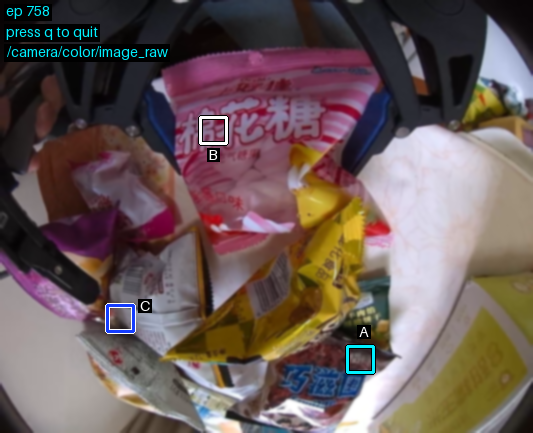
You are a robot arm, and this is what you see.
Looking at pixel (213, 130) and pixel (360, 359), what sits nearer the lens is pixel (213, 130).
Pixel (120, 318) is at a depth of 101 millimeters.
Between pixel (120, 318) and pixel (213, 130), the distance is 129 millimeters.
